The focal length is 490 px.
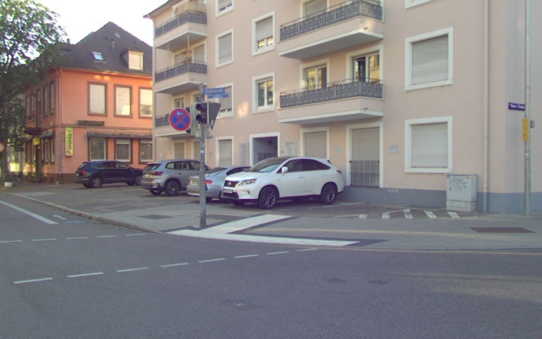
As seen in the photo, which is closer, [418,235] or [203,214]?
[418,235]

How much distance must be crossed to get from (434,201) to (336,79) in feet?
19.9

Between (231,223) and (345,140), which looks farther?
(345,140)

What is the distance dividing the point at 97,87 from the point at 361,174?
993 inches

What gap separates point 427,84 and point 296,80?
645 cm

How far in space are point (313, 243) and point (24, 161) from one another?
4093cm

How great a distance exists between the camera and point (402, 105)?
16522 millimetres

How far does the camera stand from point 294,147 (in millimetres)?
20978

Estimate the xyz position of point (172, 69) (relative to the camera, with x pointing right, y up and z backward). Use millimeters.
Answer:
(-6191, 6082, -30075)

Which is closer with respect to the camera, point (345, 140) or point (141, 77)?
point (345, 140)

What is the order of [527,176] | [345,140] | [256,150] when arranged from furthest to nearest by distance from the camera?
1. [256,150]
2. [345,140]
3. [527,176]

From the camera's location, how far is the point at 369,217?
43.8 ft

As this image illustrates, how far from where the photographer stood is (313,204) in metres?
17.4

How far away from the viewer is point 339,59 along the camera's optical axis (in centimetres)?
1884

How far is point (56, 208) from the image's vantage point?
18.6 m

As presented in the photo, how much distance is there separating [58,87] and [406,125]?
2707 cm

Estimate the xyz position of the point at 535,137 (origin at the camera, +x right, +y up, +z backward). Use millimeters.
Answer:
(7709, 929, -14634)

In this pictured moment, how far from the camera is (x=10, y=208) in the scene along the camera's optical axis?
18619 mm

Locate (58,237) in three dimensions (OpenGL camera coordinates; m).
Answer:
(-4.82, -1.49, -10.87)

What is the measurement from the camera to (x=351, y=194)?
1835 centimetres

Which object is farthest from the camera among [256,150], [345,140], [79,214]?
[256,150]

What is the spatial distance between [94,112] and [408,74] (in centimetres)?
2664

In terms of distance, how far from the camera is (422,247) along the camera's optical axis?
9629 millimetres
